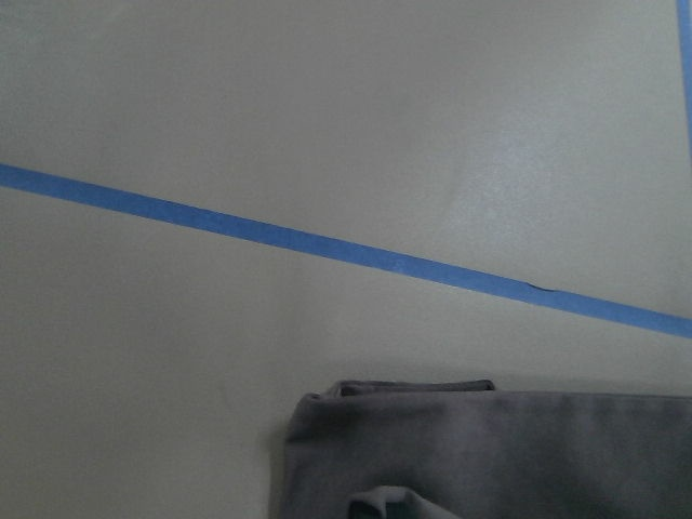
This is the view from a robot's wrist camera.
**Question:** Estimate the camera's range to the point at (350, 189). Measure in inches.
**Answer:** Close to 9.7 inches.

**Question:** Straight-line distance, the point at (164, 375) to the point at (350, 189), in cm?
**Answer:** That's roughly 11.9 centimeters.

